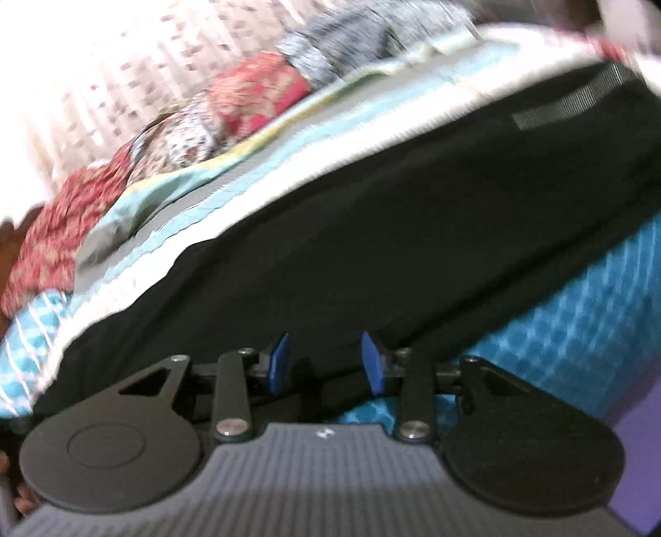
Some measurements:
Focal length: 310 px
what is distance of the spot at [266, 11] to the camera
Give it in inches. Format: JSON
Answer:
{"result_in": 40.0}
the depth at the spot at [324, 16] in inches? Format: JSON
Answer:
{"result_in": 28.7}
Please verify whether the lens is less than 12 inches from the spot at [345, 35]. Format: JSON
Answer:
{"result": false}
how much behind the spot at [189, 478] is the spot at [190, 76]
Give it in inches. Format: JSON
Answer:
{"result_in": 42.6}
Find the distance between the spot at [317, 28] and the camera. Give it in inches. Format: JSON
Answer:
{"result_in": 28.3}
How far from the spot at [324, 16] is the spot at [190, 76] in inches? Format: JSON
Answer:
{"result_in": 29.2}
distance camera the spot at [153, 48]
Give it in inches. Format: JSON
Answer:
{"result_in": 38.7}
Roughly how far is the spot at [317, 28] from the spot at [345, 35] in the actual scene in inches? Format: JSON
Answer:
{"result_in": 3.9}
